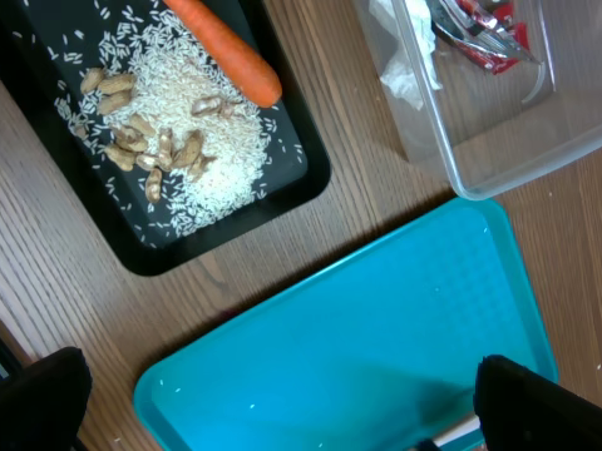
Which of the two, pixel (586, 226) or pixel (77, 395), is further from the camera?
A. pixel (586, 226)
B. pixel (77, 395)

A. pixel (586, 226)

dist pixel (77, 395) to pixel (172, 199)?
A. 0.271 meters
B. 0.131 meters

A. 0.271 meters

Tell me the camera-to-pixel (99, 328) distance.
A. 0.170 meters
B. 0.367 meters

B. 0.367 meters

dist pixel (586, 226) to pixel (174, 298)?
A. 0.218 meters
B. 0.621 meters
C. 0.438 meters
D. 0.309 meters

C. 0.438 meters

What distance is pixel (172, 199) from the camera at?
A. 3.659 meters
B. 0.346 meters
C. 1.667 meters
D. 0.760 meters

B. 0.346 meters

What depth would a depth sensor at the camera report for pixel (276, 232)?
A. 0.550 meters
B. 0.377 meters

B. 0.377 meters

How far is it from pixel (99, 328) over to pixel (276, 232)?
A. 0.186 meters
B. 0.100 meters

A. 0.186 meters

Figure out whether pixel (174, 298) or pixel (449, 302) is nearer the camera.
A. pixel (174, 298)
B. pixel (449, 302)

A. pixel (174, 298)

